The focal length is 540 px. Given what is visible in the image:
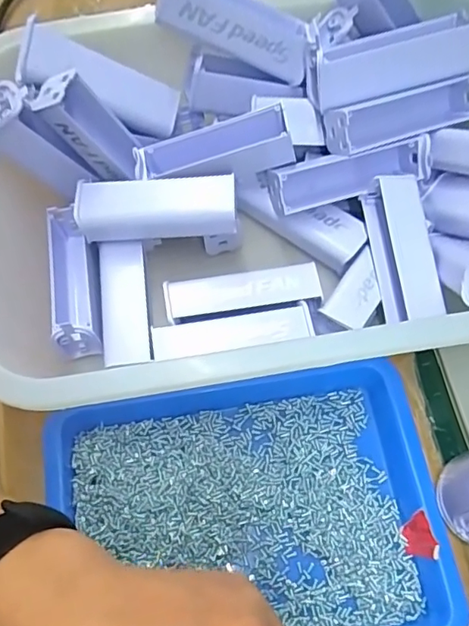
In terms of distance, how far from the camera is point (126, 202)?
362 millimetres

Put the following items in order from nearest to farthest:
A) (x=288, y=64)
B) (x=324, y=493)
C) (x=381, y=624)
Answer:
(x=381, y=624)
(x=324, y=493)
(x=288, y=64)

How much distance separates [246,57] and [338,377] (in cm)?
21.6

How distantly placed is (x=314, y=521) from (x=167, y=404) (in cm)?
11.5

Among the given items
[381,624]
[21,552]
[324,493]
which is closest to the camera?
[21,552]

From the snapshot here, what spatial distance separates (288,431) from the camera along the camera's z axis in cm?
33.5

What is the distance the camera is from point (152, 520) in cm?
30.1

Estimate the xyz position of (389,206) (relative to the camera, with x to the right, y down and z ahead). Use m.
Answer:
(0.099, -0.065, 0.362)

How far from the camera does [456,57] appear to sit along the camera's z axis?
1.192 ft

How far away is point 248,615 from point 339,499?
13.2 cm

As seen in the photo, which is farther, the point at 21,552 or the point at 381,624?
the point at 381,624

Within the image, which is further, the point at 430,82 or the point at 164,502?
the point at 430,82

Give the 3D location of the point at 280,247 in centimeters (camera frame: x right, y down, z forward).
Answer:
(3.3, -4.4, 40.3)

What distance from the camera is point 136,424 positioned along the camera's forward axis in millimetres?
336

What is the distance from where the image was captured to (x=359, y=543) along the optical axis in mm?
296

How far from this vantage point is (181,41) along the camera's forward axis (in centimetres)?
37.4

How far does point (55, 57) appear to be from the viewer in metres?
0.360

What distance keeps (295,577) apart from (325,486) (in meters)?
0.057

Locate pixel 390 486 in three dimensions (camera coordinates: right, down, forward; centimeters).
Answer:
(9.6, 10.7, 31.7)

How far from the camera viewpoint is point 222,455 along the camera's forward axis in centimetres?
32.5

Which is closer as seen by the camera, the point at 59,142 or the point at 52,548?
the point at 52,548

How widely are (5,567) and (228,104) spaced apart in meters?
0.324
